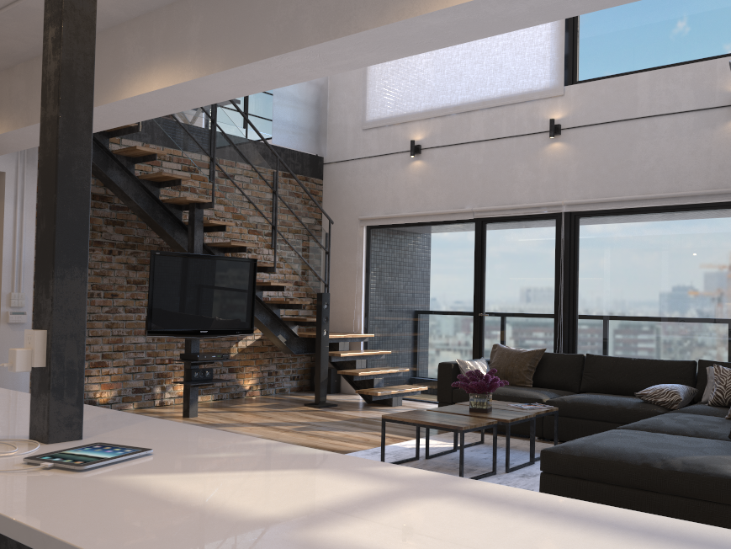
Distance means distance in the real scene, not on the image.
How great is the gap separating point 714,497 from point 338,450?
2.82 metres

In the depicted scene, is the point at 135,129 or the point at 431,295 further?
the point at 431,295

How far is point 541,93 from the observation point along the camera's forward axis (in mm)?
7568

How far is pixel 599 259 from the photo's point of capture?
7.19m

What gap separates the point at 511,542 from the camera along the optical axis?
3.94 feet

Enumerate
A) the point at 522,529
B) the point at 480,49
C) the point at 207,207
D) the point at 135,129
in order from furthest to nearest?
the point at 480,49 → the point at 207,207 → the point at 135,129 → the point at 522,529

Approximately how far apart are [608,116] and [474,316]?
2.45m

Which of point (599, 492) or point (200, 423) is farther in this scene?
point (200, 423)

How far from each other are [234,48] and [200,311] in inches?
143

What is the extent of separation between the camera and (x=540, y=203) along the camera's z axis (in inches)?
294

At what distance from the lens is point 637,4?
278 inches

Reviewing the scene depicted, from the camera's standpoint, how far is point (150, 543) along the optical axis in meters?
1.16

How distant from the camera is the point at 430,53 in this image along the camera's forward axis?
8498mm

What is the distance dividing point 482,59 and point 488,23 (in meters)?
5.27

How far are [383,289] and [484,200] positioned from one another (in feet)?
5.58

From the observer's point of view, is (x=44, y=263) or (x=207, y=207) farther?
(x=207, y=207)

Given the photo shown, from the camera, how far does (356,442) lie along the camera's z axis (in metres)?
5.87

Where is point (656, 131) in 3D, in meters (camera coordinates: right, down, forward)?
(2.66, -1.30, 6.81)

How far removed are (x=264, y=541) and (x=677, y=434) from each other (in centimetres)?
393

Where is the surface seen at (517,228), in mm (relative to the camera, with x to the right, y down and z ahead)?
(1591, -478, 7773)

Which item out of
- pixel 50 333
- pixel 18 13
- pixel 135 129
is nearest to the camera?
pixel 50 333

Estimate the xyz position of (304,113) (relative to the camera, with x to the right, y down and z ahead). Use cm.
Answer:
(-75, -197, 917)

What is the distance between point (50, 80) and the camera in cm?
201
